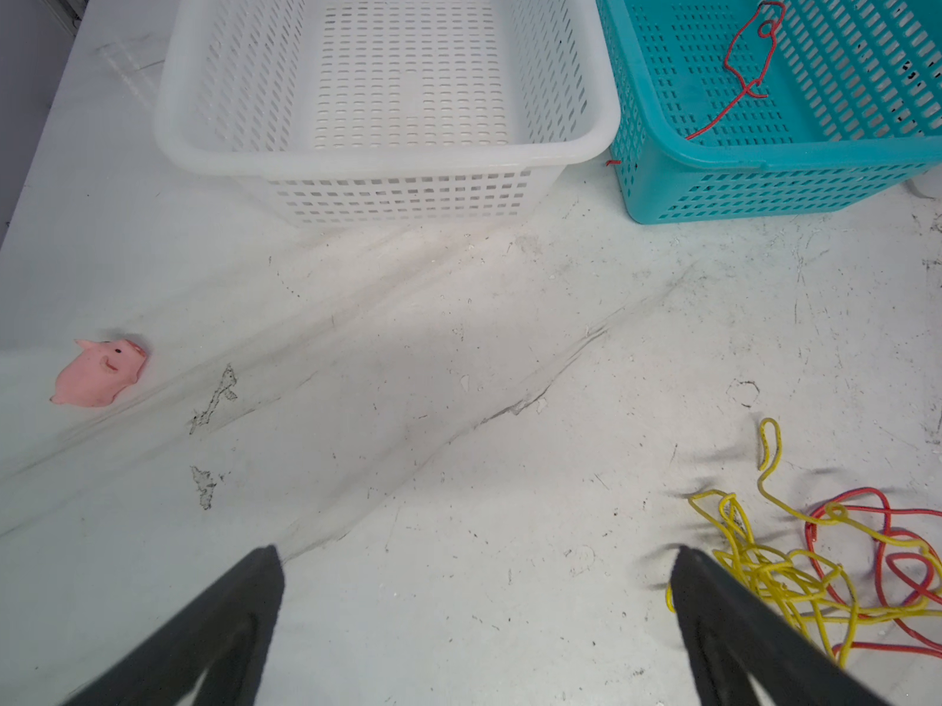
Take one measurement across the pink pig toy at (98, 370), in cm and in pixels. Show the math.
Physical span ≈ 3.9 cm
Edges: (98, 342), (98, 406)
Apparent span = 406 − 342 = 64 px
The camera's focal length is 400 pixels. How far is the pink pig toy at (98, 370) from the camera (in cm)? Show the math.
Depth = focal length × physical span ÷ apparent span = 400 × 3.9 ÷ 64 = 24.4 cm
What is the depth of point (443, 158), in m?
0.217
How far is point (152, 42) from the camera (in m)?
0.386
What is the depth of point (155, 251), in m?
0.308
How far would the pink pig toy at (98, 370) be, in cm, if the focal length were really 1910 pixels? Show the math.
Depth = focal length × physical span ÷ apparent span = 1910 × 3.9 ÷ 64 = 116.4 cm
